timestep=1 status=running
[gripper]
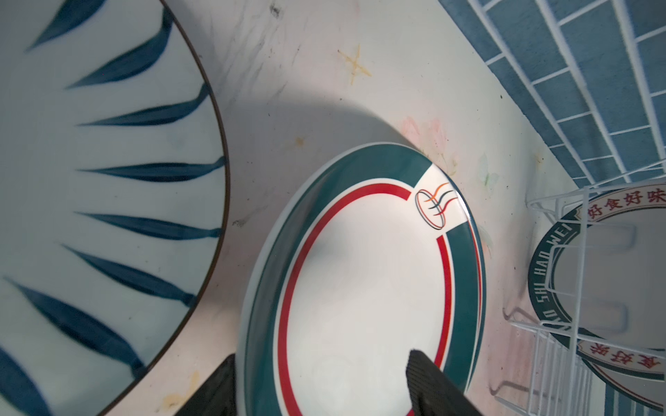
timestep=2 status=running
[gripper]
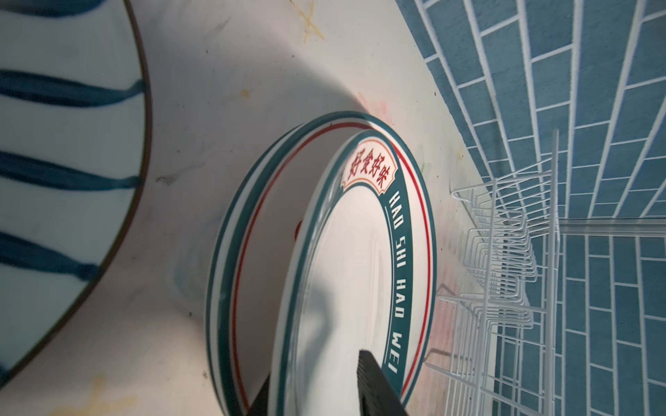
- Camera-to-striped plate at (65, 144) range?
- 7.5 centimetres
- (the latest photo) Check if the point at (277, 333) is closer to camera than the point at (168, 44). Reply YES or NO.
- YES
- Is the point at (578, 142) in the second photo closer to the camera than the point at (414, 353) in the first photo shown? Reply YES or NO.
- NO
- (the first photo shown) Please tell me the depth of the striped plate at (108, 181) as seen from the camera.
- 9.7 centimetres
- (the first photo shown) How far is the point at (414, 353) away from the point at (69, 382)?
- 13.4 centimetres
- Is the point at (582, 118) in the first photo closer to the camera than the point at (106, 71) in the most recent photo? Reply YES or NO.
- NO
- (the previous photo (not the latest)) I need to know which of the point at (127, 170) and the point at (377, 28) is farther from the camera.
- The point at (377, 28)
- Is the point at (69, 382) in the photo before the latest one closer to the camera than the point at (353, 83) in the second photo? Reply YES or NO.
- YES
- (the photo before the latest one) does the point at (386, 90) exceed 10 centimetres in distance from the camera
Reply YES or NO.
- YES
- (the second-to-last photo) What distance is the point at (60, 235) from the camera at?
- 9.2 centimetres
